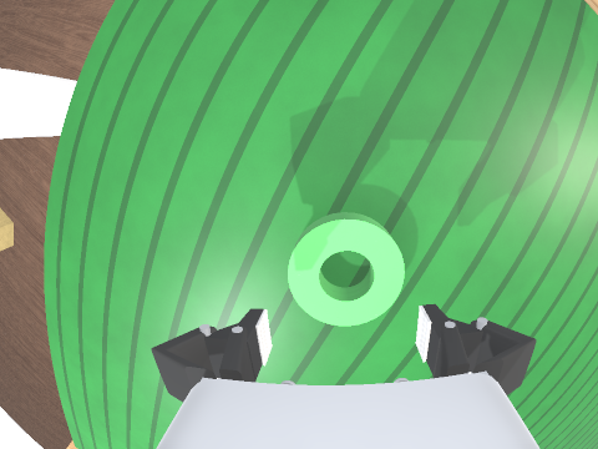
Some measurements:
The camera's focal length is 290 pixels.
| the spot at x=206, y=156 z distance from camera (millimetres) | 175 |
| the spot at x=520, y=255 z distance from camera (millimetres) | 167 |
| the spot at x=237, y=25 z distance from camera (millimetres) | 153 |
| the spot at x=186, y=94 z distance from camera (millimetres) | 167 |
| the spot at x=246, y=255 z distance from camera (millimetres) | 188 |
